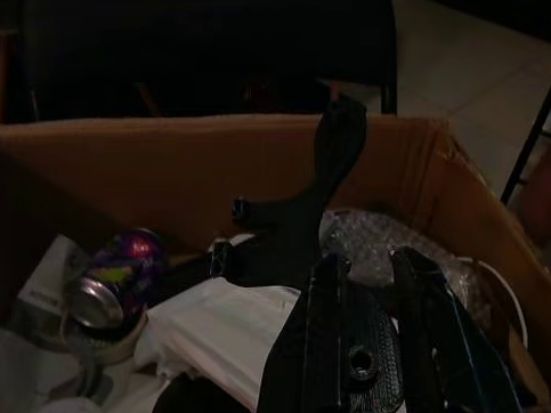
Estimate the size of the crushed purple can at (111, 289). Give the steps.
True span ≈ 10.9 cm
Edges: (81, 323), (159, 238)
Span in pixels = √((159 − 81)² + (323 − 238)²) = 115 px
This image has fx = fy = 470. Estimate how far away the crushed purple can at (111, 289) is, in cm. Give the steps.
Depth = focal length × true span / span in pixels = 470 × 10.9 / 115 = 44.5 cm
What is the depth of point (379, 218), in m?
0.434
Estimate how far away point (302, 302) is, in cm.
8.9
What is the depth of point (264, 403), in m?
0.072
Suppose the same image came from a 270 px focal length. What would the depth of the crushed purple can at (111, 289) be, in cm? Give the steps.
Depth = focal length × true span / span in pixels = 270 × 10.9 / 115 = 25.6 cm
